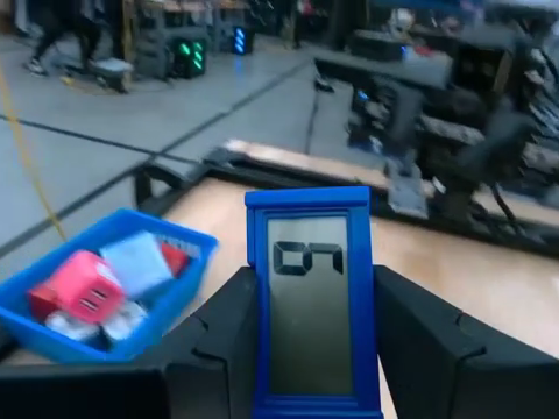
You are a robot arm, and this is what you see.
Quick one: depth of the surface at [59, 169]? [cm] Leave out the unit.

225.1

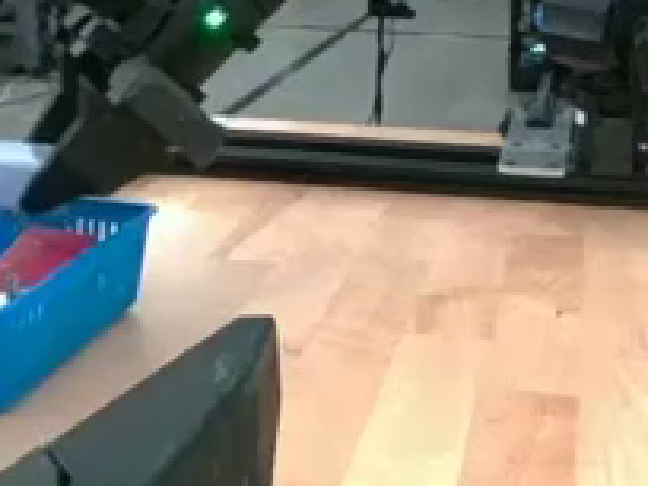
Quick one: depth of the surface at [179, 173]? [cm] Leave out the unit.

82.1

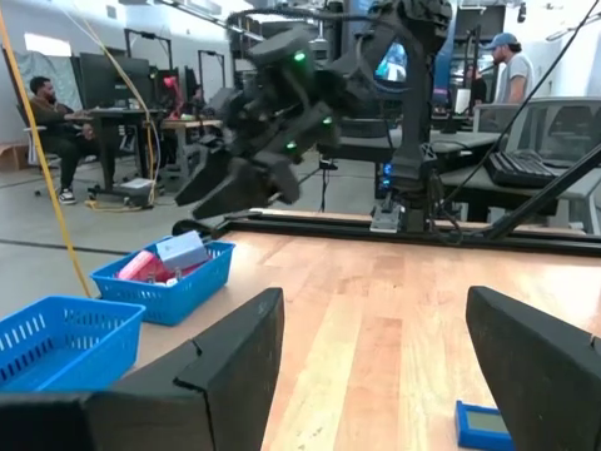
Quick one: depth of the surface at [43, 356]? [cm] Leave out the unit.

41.9

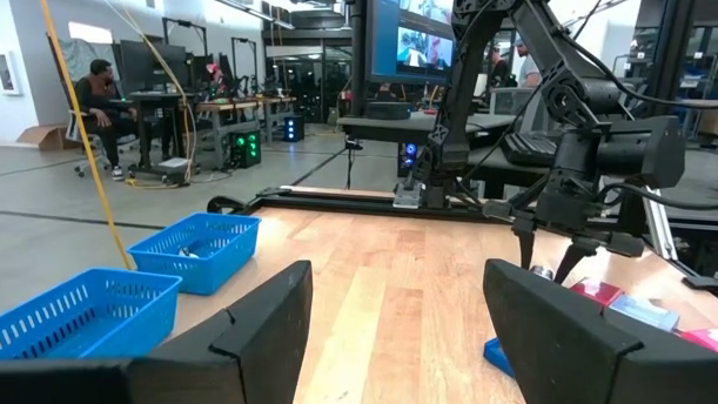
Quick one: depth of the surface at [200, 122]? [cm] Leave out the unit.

404.8

